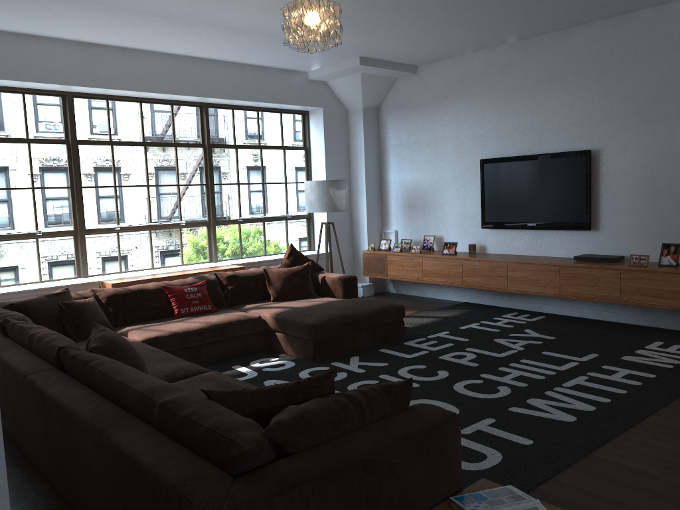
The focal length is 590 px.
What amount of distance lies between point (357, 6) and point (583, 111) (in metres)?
2.60

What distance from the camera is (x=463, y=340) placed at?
5417 millimetres

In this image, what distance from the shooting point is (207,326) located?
16.4 ft

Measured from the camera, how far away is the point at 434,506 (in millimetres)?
2113

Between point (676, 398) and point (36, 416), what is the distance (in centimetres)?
373

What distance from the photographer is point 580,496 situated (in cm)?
263

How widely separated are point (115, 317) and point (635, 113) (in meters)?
5.14

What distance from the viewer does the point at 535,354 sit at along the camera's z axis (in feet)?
16.0

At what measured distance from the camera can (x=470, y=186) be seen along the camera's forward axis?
7.11 m

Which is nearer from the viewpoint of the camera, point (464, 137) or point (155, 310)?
point (155, 310)

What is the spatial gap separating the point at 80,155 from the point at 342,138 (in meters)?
3.42

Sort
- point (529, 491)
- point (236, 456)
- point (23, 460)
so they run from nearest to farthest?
point (236, 456) < point (529, 491) < point (23, 460)

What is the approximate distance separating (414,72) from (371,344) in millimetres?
3911

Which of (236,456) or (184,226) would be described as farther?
(184,226)

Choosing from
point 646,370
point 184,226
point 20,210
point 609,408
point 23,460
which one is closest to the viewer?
point 23,460

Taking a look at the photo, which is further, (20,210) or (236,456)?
(20,210)

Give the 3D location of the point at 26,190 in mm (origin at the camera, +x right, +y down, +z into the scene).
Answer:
(-3111, -642, 5840)

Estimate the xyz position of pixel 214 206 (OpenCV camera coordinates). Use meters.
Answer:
(-1.54, -0.60, 7.23)

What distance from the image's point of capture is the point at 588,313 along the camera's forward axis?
20.2ft

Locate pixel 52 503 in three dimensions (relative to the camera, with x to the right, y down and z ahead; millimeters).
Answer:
(-1352, 1167, 2771)

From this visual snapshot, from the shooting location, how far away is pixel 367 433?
205 centimetres

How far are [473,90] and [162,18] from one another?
11.8ft

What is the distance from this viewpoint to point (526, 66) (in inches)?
252
